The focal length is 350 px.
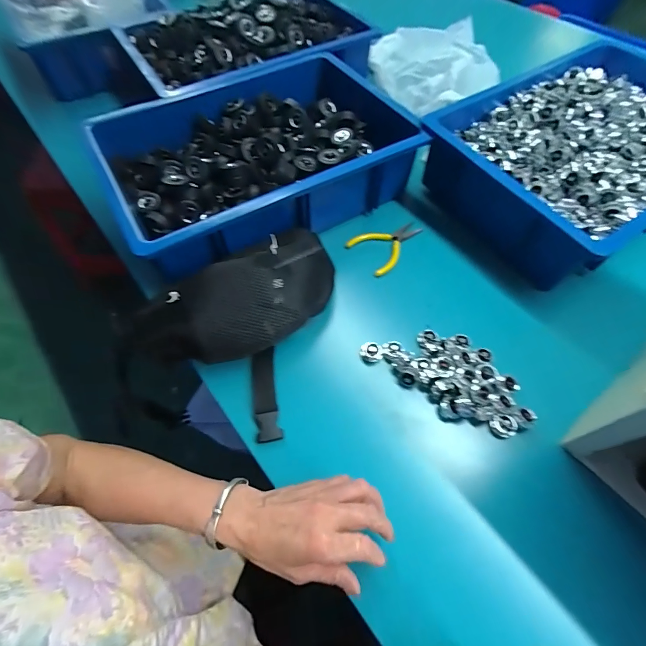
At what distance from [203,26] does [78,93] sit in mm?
303

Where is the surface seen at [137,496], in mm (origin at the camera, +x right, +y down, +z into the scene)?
(-167, 156, 317)

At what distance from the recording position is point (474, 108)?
561 millimetres

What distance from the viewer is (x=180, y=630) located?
290 millimetres

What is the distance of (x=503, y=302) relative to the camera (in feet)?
1.84

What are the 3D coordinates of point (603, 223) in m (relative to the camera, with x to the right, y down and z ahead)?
(0.374, -0.132, 0.469)

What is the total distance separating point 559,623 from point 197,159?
0.68 metres

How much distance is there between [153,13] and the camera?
2.315 ft

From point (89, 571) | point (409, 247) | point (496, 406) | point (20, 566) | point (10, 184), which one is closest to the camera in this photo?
point (20, 566)

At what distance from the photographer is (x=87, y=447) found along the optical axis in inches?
13.95

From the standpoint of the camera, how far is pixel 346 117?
583 millimetres

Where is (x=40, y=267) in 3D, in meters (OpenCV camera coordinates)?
(-1.337, -0.265, 1.670)

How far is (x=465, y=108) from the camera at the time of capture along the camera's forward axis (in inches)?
21.48

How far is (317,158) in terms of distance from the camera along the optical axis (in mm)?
551

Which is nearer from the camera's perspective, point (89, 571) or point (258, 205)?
point (89, 571)

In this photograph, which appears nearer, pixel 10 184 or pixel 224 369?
pixel 224 369

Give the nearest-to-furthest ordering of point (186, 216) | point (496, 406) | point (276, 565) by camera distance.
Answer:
point (276, 565) → point (496, 406) → point (186, 216)

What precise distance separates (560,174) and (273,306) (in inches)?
18.19

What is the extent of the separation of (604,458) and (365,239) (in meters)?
0.40

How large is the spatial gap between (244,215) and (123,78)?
0.46 metres

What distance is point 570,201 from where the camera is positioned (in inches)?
19.66

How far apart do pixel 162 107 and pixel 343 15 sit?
435mm

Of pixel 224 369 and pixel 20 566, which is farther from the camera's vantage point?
pixel 224 369
